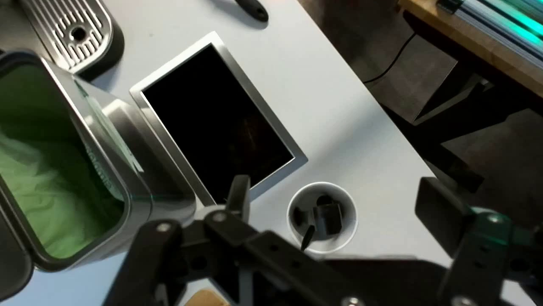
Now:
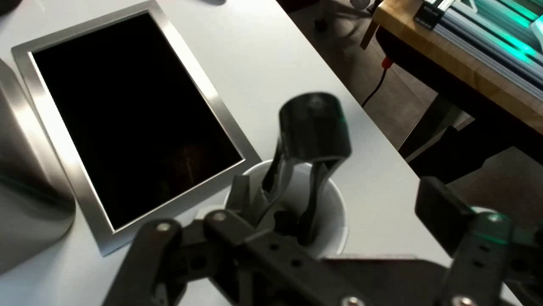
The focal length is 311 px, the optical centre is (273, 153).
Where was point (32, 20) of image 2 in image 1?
[135, 64]
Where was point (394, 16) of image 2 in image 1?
[418, 4]
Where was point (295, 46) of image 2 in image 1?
[326, 59]
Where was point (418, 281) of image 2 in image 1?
on the gripper
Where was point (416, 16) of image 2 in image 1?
[438, 2]
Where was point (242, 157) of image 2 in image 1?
[292, 155]
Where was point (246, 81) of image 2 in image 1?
[290, 95]
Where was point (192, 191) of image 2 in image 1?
[262, 183]
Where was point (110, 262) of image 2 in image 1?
hidden
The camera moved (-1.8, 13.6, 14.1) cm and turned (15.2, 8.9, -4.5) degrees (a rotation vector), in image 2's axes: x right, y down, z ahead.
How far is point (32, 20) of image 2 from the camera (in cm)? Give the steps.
In image 1: (135, 64)
Lens distortion: small
Corrected for the turn = (135, 64) rotated by (-15.2, -8.9, 4.5) degrees = (85, 132)
Parallax in y = 132 - 20 = 112 px
Pixels from centre = 132 - 153 = -21 px
Depth = (focal length * move down - pixels from centre * move ahead) / parallax = (311 * 13.6 - (-21) * 14.1) / 112 = (4229.6 - (-296.1)) / 112 = 4525.7 / 112 = 40.4 cm
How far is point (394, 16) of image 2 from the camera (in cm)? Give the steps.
In image 1: (418, 4)
Lens distortion: small
Corrected for the turn = (418, 4) rotated by (-15.2, -8.9, 4.5) degrees = (361, 109)
Parallax in y = 109 - 16 = 93 px
Pixels from centre = 109 - 153 = -44 px
Depth = (focal length * move down - pixels from centre * move ahead) / parallax = (311 * 13.6 - (-44) * 14.1) / 93 = (4229.6 - (-620.4)) / 93 = 4850 / 93 = 52.2 cm
